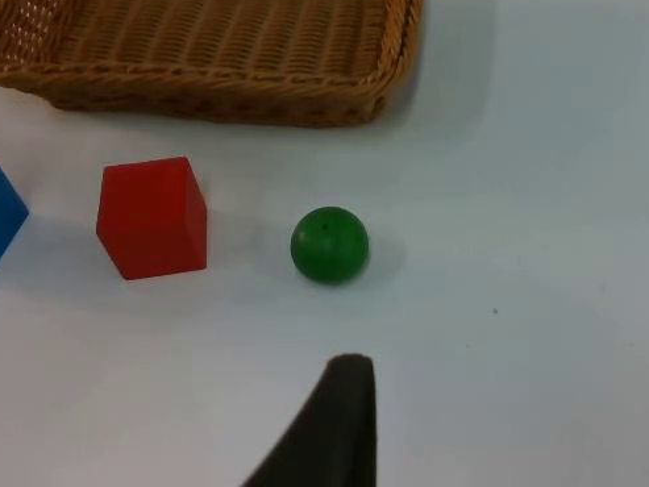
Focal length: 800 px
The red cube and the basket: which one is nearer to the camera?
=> the red cube
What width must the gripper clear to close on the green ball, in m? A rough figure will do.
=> around 0.04 m
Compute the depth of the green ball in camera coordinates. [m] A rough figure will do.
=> around 0.44 m
